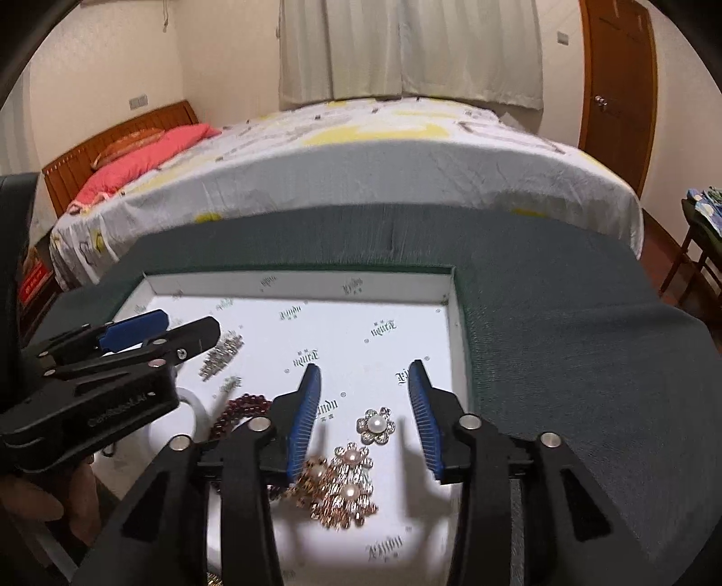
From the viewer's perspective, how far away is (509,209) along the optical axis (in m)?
0.369

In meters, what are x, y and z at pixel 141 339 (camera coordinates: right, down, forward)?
(-0.153, 0.025, 0.144)

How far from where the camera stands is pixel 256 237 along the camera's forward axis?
0.360m

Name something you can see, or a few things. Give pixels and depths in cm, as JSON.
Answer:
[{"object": "pearl flower brooch", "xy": [376, 425], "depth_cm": 15.0}, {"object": "bed", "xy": [361, 153], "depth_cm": 37.4}, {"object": "hairpin", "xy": [221, 354], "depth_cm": 19.6}, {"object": "dark cloth table", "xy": [564, 343], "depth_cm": 17.3}]

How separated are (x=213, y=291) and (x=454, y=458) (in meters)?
0.255

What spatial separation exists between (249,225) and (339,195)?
14.8 centimetres

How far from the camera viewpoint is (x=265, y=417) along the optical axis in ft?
0.275

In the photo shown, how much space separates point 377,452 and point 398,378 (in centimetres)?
5.0

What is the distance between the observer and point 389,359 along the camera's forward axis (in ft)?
0.600

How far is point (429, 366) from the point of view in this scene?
0.576 feet

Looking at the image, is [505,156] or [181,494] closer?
[181,494]

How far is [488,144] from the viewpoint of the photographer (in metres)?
0.339

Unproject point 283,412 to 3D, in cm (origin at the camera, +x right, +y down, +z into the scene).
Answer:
(-2.8, 3.7, 8.7)

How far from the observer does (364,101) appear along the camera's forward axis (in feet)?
4.308

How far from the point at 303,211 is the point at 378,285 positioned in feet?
0.835

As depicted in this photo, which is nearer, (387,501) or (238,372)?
(387,501)

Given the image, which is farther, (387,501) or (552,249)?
(552,249)

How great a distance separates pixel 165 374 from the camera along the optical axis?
8.7 centimetres
